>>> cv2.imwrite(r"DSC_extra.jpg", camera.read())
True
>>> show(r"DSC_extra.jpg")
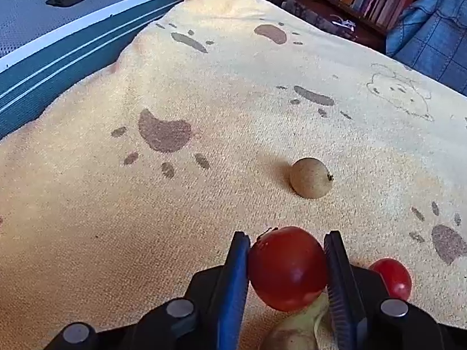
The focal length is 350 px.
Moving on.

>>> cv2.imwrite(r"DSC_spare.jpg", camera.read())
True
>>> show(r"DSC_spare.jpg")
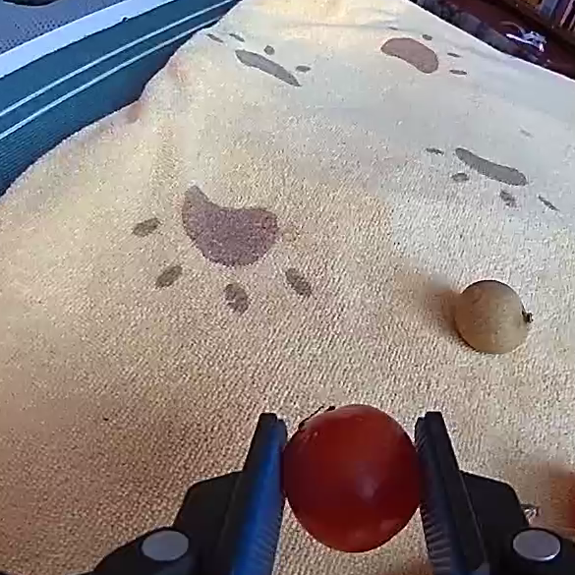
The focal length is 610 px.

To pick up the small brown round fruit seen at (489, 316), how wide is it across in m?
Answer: 0.027 m.
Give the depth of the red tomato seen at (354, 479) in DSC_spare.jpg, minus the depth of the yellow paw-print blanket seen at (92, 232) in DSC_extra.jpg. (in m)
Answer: -0.045 m.
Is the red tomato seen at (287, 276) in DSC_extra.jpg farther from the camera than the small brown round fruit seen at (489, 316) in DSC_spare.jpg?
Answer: No.
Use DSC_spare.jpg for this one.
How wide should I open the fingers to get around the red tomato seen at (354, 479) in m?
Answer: 0.027 m.
